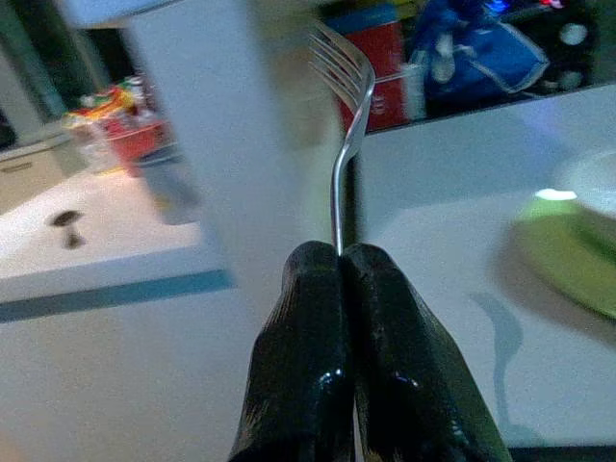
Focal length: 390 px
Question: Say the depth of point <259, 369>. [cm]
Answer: about 6.2 cm

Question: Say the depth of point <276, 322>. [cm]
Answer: about 6.9 cm

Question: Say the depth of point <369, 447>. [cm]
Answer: about 6.2 cm

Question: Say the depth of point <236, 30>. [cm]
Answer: about 27.7 cm

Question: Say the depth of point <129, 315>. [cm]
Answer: about 45.0 cm

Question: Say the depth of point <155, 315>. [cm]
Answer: about 44.4 cm

